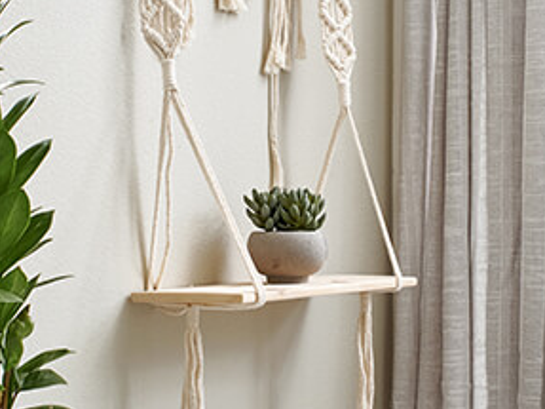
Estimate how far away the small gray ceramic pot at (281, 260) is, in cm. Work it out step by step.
Opposite edges: (248, 251), (326, 251)
Actual size ≈ 10.1 cm
Size in pixels = 326 − 248 = 78 px
Focal length ≈ 1400 px
Depth = focal length × actual size ÷ size in pixels = 1400 × 10.1 ÷ 78 = 181.3 cm
